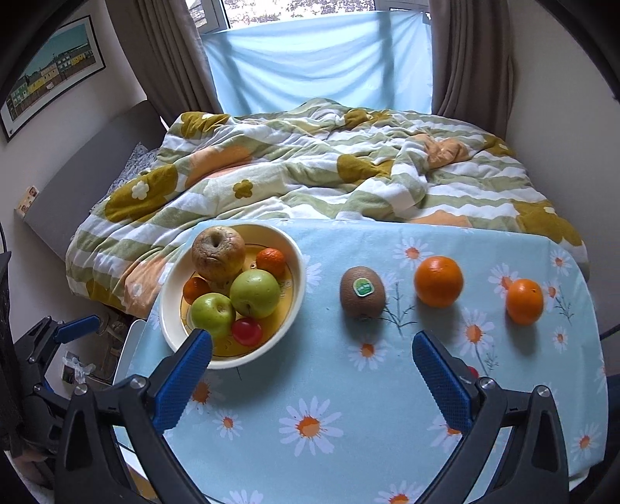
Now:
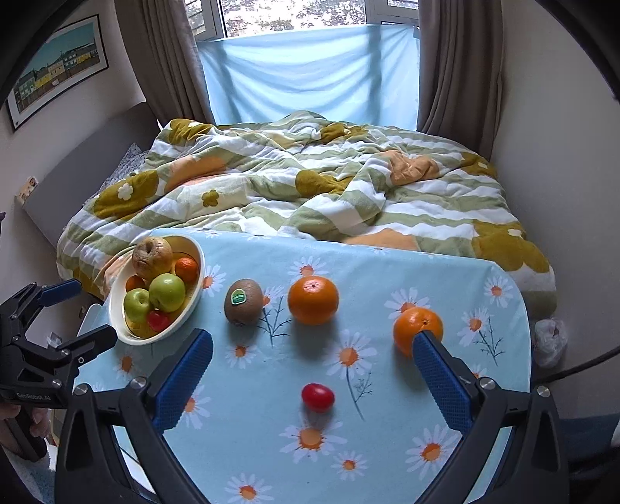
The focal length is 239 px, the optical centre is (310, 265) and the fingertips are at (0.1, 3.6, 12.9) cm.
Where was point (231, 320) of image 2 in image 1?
[355, 316]
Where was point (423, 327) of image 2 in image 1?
[533, 295]
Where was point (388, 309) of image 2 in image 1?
[492, 284]
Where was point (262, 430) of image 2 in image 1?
[410, 430]
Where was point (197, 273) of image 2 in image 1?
[291, 265]
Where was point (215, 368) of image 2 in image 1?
[339, 375]
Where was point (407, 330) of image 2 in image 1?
[522, 300]
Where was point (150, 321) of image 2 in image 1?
[238, 334]
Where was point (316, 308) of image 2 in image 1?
[447, 289]
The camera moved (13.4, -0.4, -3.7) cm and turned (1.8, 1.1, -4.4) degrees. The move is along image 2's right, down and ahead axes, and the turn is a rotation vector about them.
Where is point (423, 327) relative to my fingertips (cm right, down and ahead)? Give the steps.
Same point in image 1: (533, 295)
Lens distortion: too large to triangulate
Estimated depth: about 22.1 cm
Right of the camera: about 11.7 cm
Down from the camera: about 6.4 cm
From the fingertips = (right, down, depth) - fingertips = (11.7, 6.4, 22.1) - (0.1, 3.6, 12.9) = (11.6, 2.8, 9.2) cm
Is that point where the fingertips would close? no
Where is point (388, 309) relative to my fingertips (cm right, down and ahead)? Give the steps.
Same point in image 1: (492, 284)
Lens distortion: too large to triangulate
Estimated depth: about 28.6 cm
Right of the camera: about 9.8 cm
Down from the camera: about 5.6 cm
From the fingertips = (right, down, depth) - fingertips = (9.8, 5.6, 28.6) - (0.1, 3.6, 12.9) = (9.7, 2.0, 15.7) cm
Is that point where the fingertips would close? no
